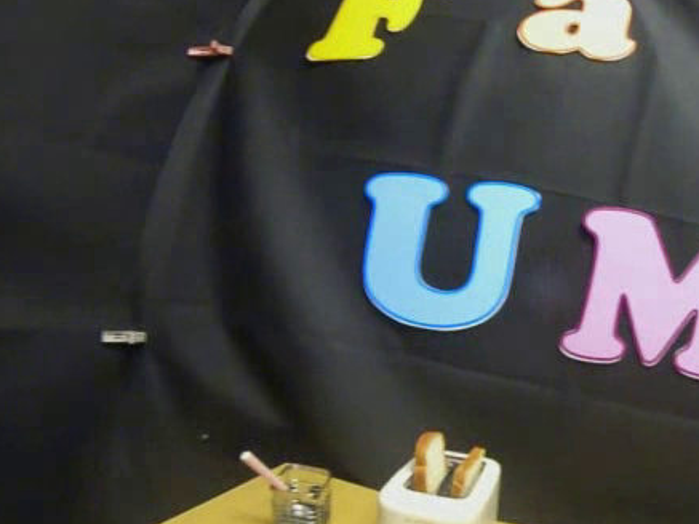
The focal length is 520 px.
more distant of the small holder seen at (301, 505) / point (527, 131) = Point (527, 131).
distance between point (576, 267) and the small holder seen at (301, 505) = 61.8 cm.
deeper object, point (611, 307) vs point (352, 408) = Point (352, 408).
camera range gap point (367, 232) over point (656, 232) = 20.0 cm.
